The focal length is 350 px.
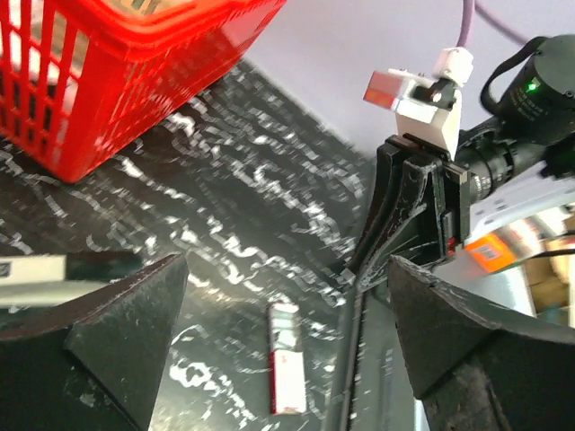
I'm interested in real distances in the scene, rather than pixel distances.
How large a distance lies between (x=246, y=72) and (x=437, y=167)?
0.534 meters

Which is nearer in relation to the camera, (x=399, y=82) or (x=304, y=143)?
(x=399, y=82)

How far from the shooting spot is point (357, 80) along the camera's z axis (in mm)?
737

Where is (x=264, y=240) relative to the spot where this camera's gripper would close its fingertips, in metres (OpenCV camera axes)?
(-0.033, 0.012, 0.359)

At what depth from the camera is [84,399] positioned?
78mm

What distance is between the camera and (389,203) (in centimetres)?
29.2

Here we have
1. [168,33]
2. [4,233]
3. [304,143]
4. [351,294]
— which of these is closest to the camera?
[168,33]

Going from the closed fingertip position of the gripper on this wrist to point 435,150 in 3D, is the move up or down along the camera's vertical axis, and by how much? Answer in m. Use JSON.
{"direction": "up", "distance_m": 0.071}

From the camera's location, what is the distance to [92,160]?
0.356 metres

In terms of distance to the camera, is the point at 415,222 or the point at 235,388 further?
the point at 235,388

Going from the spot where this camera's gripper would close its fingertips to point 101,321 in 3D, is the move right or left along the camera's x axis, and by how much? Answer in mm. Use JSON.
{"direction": "left", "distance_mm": 43}

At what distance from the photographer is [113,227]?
1.271ft

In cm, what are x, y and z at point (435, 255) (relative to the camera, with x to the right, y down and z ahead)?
(12.6, 3.2, 30.0)

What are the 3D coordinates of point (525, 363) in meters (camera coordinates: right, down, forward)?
(0.043, 0.026, 0.063)

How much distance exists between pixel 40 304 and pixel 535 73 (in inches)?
17.11

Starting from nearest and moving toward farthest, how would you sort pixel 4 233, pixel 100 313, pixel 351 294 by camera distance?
pixel 100 313
pixel 4 233
pixel 351 294

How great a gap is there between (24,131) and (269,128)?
385 mm

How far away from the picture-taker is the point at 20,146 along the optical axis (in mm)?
362

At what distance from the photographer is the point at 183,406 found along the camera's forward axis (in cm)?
34.5

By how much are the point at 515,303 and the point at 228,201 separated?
2.639 ft

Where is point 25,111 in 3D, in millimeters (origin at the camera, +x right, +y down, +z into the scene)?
(-235, -96, 309)

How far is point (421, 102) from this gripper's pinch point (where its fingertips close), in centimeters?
15.8

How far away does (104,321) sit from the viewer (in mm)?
85

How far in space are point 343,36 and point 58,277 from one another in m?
0.640

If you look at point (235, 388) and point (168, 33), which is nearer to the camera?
point (168, 33)

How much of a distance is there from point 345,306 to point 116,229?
13.50 inches

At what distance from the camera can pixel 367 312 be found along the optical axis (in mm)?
562
